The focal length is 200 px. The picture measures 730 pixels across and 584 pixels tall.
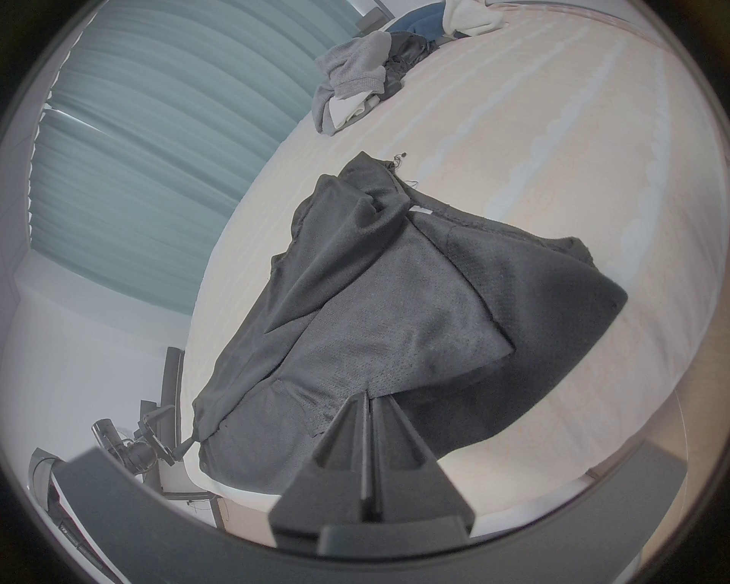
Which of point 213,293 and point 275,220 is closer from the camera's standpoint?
point 275,220

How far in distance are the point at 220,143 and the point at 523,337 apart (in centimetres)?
178.8

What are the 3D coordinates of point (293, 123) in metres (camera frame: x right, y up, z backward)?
(-0.510, 1.206, -1.091)

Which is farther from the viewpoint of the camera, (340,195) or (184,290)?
(184,290)

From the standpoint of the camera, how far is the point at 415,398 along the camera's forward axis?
0.09 meters

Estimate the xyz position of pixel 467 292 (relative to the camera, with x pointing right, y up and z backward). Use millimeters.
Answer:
(49, 0, -88)

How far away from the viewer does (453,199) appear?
0.395ft

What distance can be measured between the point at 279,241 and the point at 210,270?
948 mm

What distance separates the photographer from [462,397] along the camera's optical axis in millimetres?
77

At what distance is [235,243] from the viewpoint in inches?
22.57

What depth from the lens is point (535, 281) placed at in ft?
0.21

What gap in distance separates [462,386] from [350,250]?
0.09 meters

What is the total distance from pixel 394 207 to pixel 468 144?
93 millimetres

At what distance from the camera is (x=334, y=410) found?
10.1cm

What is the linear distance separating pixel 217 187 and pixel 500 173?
181.8 cm

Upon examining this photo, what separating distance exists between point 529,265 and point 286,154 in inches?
31.93

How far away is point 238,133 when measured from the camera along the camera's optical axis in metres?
0.99

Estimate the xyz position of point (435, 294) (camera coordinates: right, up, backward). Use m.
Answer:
(0.036, -0.001, -0.098)

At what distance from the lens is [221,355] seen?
0.28m

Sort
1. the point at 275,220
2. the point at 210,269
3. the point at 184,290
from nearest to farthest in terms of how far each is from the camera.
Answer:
the point at 275,220, the point at 210,269, the point at 184,290

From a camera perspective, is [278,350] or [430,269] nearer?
[430,269]

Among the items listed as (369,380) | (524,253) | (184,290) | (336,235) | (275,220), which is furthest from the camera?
(184,290)

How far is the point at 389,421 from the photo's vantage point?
0.07 meters
